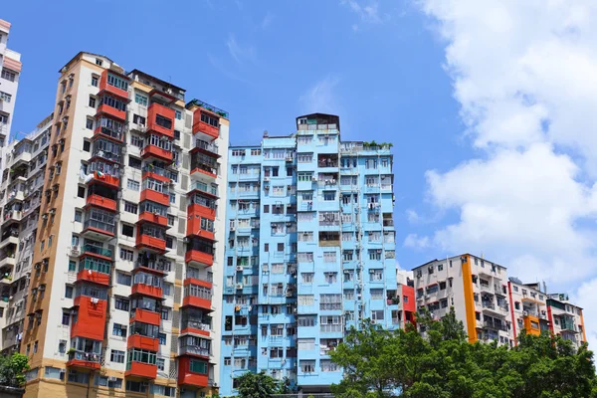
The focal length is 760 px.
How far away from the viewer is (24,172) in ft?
215

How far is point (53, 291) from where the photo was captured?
5241cm

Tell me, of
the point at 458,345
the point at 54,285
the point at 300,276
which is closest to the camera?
the point at 458,345

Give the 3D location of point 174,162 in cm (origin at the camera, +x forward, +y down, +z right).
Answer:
(6294, -302, -1030)

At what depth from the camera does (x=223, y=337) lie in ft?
243

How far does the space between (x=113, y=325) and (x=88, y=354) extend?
11.1ft

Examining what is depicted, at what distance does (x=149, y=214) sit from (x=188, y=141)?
30.0 feet

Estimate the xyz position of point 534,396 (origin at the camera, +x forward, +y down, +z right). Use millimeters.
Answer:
(43344, 11312, 13535)

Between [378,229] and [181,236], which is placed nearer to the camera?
[181,236]

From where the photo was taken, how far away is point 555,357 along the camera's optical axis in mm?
45062

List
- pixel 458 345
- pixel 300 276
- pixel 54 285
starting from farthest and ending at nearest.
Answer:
1. pixel 300 276
2. pixel 54 285
3. pixel 458 345

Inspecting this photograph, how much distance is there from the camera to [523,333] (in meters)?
48.3

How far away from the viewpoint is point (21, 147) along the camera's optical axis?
6594 cm

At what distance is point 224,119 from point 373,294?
73.6ft

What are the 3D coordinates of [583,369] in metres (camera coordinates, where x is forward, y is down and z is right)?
(43.16, 9.73, 16.26)

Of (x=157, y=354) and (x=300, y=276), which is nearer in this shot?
(x=157, y=354)

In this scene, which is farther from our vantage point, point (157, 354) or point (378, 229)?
point (378, 229)

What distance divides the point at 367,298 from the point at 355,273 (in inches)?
115

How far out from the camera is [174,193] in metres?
62.1

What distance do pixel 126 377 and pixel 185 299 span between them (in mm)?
7870

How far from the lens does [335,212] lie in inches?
3000

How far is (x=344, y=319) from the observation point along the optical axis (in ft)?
236

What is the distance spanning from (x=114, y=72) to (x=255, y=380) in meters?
27.2
